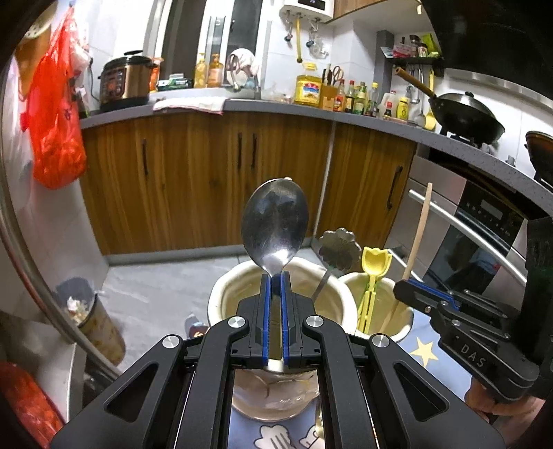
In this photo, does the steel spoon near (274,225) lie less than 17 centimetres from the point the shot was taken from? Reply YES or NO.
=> YES
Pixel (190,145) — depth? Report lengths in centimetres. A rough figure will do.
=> Roughly 76 centimetres
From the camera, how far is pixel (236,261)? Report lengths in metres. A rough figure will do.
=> Roughly 1.12 metres
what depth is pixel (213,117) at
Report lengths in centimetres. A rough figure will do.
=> Roughly 73 centimetres
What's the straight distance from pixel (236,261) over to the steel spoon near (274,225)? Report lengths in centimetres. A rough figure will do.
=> Roughly 104 centimetres
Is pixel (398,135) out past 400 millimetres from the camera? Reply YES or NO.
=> YES
